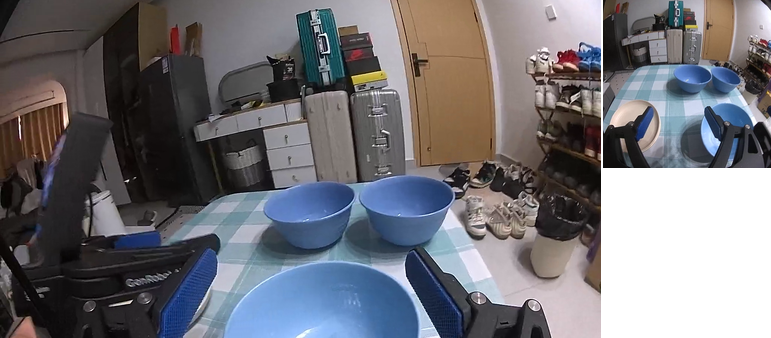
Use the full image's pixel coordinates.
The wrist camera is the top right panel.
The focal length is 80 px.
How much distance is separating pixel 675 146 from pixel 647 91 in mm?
276

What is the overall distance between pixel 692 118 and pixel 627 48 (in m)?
1.84

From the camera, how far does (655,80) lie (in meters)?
0.42

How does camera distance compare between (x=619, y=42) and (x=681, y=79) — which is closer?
(x=681, y=79)

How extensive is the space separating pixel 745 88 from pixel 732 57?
1.55 metres

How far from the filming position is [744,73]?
144.1cm

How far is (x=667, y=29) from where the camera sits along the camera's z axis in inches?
45.44

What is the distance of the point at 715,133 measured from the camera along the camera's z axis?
0.07m

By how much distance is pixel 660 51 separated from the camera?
1.38 m

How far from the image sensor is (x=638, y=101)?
0.24 meters

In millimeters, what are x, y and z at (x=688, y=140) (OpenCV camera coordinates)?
(8, 170, 195)

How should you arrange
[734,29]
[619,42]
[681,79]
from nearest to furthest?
[681,79], [619,42], [734,29]

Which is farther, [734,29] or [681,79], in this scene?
[734,29]

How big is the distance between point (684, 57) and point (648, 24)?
1.17 metres

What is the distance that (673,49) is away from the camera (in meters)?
1.38

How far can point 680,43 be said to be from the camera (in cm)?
133.6

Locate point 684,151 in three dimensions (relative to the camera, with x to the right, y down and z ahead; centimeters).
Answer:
(0.0, 19.0, 16.7)
